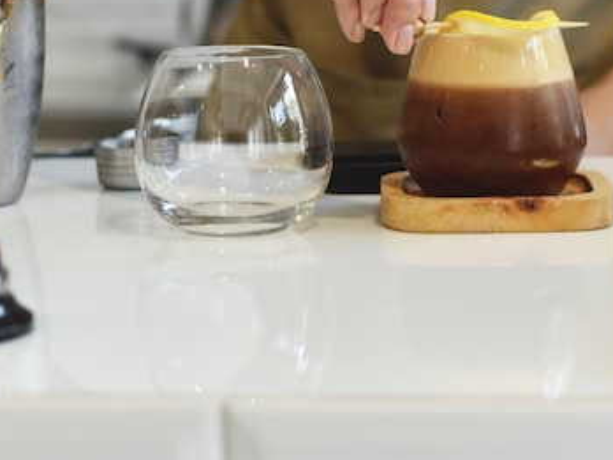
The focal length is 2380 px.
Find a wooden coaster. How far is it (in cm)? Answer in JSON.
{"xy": [497, 208], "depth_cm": 110.6}
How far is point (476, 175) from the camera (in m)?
1.121
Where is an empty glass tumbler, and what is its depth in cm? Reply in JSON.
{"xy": [233, 138], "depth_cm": 109.1}
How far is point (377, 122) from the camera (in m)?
1.602
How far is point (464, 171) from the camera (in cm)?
112.0
